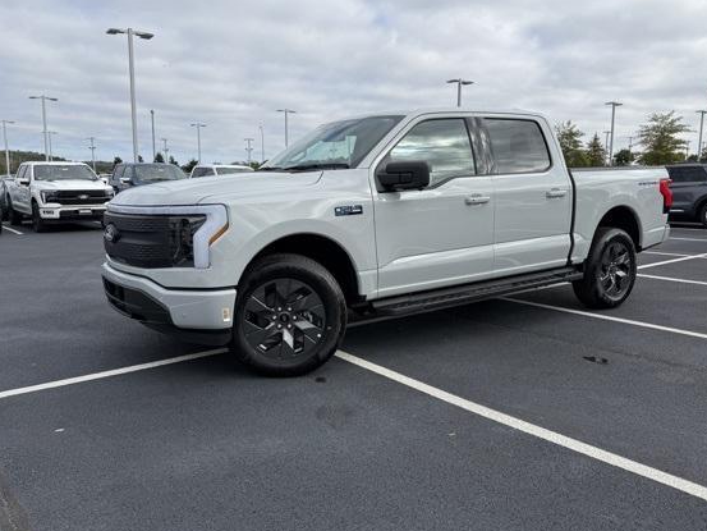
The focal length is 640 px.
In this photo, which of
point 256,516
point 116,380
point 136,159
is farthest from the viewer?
point 136,159

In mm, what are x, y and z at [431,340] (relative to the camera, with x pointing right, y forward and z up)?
(675, 5585, -653)

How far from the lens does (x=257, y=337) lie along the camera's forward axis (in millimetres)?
4480

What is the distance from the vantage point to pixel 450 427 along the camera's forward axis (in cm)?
372

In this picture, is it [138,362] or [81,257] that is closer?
[138,362]

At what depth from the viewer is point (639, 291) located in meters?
7.92

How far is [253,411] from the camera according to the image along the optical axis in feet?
13.1

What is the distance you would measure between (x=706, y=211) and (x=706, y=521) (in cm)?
1604

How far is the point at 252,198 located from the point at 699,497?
9.92ft

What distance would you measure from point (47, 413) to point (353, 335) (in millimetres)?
2646

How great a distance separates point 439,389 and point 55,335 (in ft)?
11.7

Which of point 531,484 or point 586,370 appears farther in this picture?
point 586,370

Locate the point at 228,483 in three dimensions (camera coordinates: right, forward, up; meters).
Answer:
(-0.60, 3.09, -1.04)

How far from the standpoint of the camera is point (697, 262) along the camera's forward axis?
34.3ft

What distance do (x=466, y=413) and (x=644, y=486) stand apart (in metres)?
1.13

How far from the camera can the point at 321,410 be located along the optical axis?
13.1ft

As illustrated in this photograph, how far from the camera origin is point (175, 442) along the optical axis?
3.55 metres

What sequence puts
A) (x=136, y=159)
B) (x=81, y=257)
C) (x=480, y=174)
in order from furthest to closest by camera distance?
(x=136, y=159) > (x=81, y=257) > (x=480, y=174)

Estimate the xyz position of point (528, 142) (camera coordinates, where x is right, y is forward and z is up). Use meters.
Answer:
(1.64, 6.04, 1.15)

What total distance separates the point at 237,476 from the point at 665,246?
12035mm

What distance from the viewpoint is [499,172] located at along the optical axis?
223 inches

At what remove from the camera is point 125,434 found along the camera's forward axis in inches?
144

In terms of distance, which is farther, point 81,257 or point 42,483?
point 81,257
